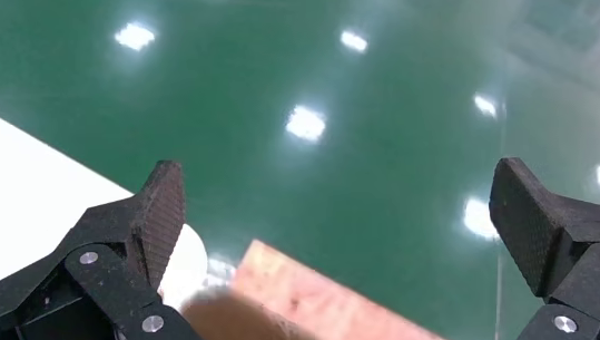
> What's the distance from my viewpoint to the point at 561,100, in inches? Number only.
32.2
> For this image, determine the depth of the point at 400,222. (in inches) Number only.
22.6
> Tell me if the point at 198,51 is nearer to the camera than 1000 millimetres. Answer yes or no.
Yes
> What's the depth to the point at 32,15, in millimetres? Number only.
601
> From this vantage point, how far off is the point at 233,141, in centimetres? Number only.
57.5
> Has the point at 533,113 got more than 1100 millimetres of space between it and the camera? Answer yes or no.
No
